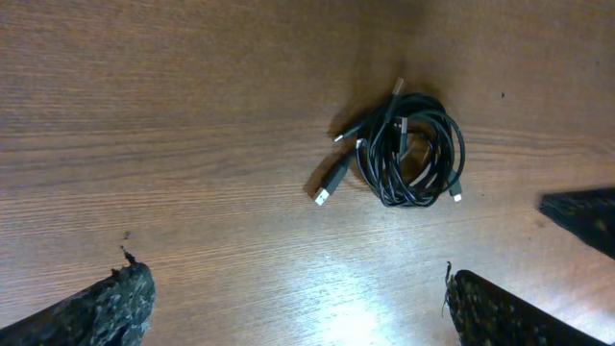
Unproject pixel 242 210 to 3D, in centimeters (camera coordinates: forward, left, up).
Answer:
(24.0, 5.0, -2.9)

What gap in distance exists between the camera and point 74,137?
0.613 ft

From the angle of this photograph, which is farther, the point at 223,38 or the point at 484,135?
the point at 484,135

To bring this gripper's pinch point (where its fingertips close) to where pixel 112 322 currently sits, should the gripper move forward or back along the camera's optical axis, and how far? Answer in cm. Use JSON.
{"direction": "back", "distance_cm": 2.0}

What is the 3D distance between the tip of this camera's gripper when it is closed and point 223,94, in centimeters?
16.1

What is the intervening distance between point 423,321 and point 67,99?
1.277 feet

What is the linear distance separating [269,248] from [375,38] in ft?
0.635

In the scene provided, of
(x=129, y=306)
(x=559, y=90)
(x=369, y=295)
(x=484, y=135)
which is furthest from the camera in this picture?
(x=559, y=90)

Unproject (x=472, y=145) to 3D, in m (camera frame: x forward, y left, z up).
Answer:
(0.331, -0.175, 0.030)

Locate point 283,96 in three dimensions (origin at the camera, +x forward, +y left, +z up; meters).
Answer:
(0.235, 0.018, 0.058)

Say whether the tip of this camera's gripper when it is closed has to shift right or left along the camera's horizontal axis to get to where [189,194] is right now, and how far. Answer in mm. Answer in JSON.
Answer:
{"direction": "left", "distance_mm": 83}

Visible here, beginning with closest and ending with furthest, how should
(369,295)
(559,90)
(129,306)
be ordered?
(129,306) → (369,295) → (559,90)

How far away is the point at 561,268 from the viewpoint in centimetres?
46.7

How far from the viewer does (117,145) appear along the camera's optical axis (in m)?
0.197

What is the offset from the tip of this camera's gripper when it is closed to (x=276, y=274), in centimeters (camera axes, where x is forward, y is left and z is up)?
(16.8, 2.6, -5.2)

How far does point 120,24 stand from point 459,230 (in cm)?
36.2

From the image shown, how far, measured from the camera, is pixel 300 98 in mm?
241

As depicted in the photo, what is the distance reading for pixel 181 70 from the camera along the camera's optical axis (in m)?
0.203

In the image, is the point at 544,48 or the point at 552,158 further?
the point at 552,158

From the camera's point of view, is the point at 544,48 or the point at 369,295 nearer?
the point at 369,295

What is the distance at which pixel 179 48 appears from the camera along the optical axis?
0.200 m

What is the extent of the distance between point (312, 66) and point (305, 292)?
19.3cm

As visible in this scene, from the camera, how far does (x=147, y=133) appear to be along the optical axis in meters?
0.203

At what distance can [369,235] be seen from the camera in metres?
0.298

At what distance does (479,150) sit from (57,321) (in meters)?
0.367

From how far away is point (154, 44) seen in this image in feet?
0.636
